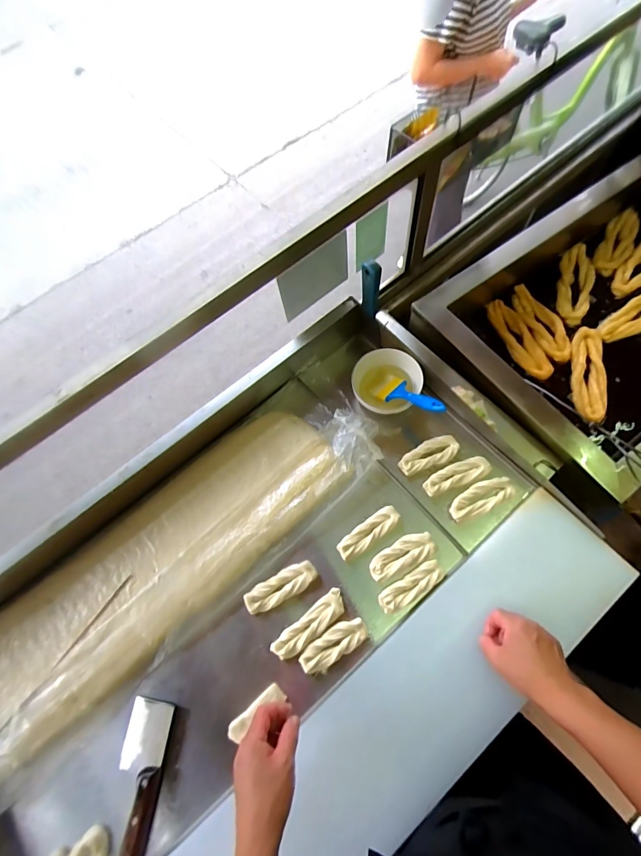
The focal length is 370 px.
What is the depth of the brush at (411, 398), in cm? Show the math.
Opposite edges: (376, 391), (445, 406)
Real size across the line of sight ≈ 13.2 cm
Apparent size = √((445 − 376)² + (406 − 391)²) = 71 px
Depth = focal length × real size / apparent size = 370 × 13.2 / 71 = 68.8 cm
